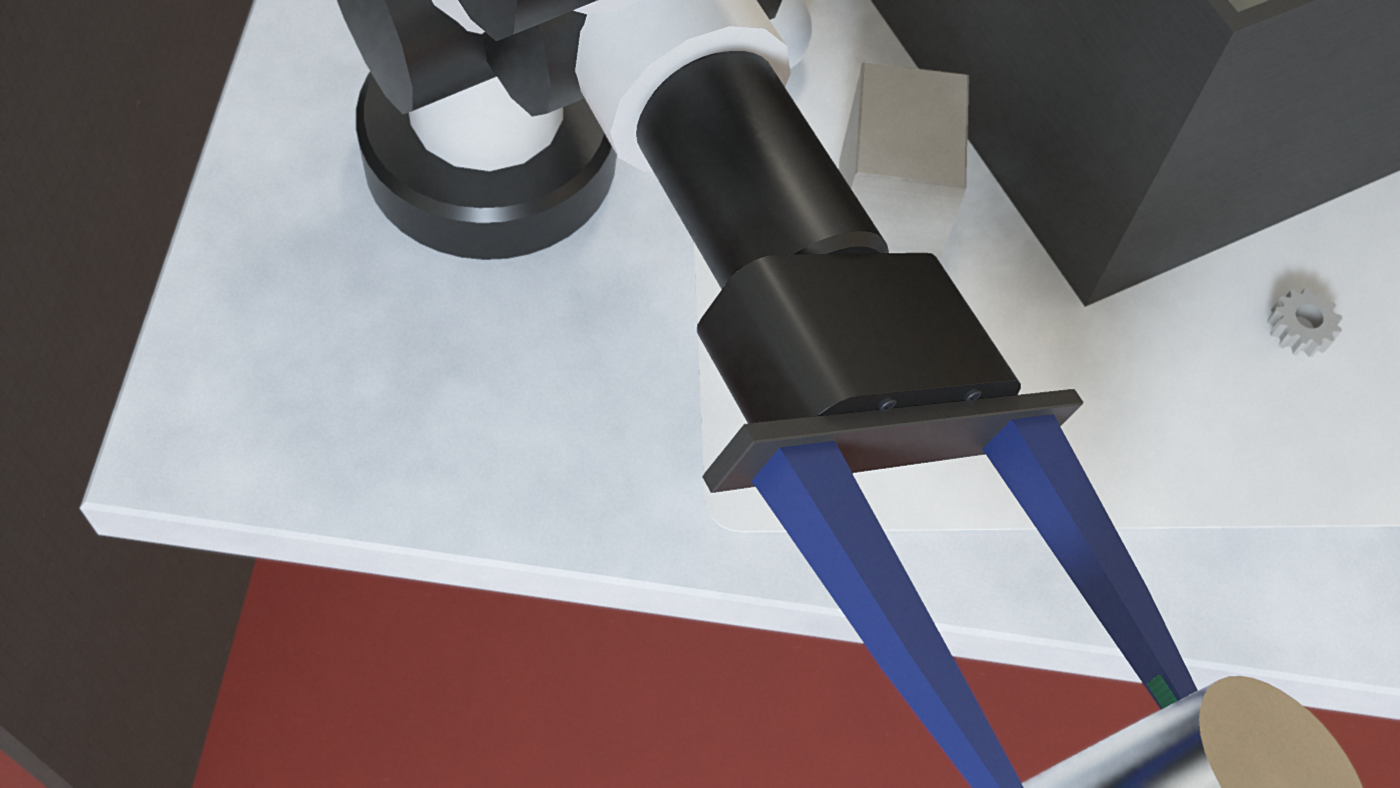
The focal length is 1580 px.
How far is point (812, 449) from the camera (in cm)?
39.9
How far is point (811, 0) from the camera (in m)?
0.72
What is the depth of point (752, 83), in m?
0.47
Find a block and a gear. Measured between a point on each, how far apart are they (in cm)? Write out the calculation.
Block: pixel (908, 153), depth ≈ 60.1 cm
Gear: pixel (1299, 332), depth ≈ 64.1 cm
Offset across the image ≈ 17.7 cm
Depth offset = 64.1 − 60.1 = 4.0 cm
Distance = √(offset across the image² + depth offset²) = √(17.7² + 4.0²) = 18.1 cm
